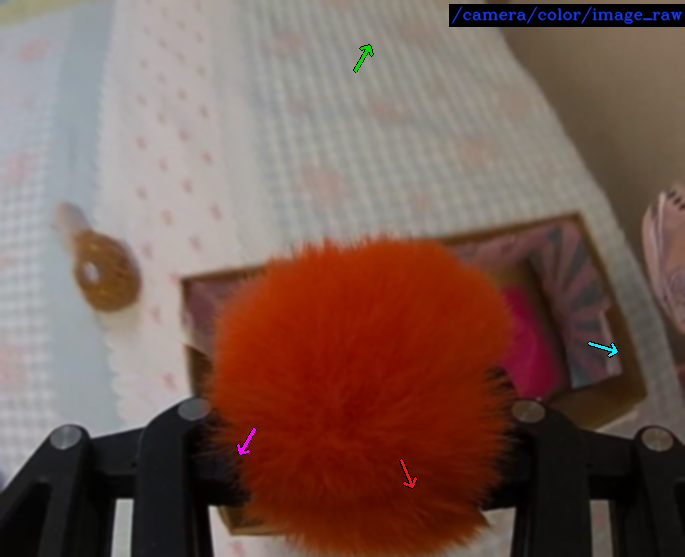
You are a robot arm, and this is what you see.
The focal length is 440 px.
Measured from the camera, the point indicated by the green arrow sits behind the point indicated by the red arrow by 18 in.
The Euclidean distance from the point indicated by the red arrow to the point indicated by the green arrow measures 23 in.
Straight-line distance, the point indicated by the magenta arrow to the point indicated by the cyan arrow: 13 in.
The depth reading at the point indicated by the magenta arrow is 3 in.
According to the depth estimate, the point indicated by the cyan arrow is 12 in from the camera.
